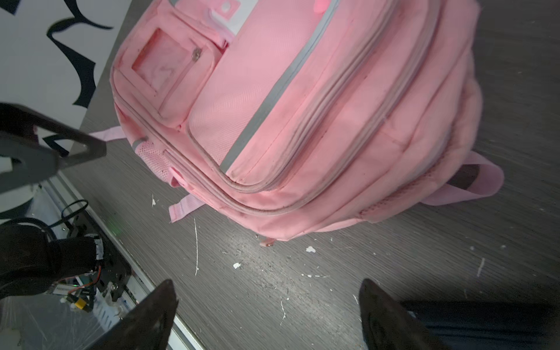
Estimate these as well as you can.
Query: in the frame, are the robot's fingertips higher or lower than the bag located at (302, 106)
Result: Lower.
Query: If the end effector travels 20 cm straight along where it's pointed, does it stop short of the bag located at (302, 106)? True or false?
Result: False.
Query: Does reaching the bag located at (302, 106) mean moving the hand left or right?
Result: right
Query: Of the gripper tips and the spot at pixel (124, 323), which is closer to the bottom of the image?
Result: The spot at pixel (124, 323).
